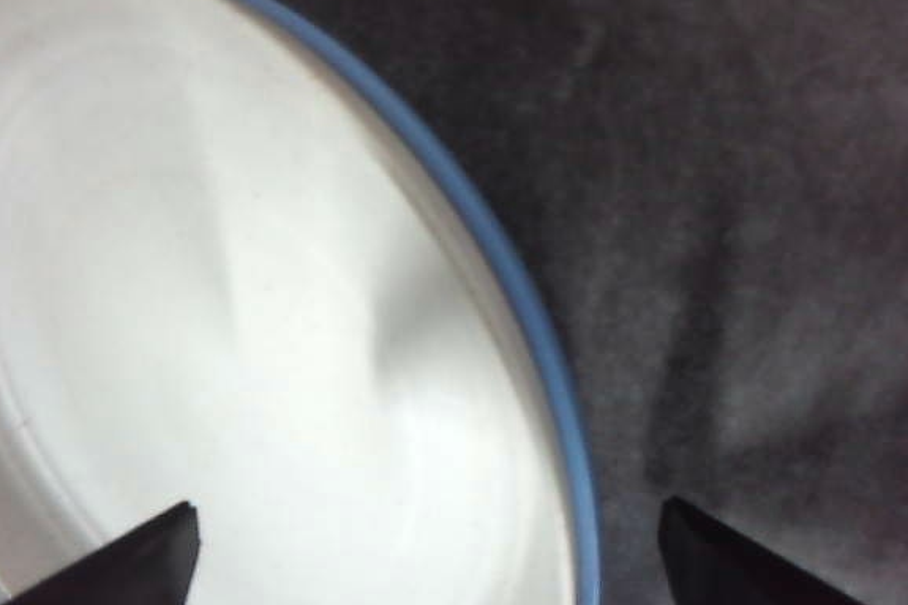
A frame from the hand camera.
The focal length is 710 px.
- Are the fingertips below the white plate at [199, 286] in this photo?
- Yes.
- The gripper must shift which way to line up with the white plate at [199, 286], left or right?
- Left, I think.
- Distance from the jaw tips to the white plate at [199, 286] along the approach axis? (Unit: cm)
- 6.1 cm.
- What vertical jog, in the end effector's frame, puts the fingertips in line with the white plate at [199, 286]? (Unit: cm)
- Moving 2.5 cm up aligns it.
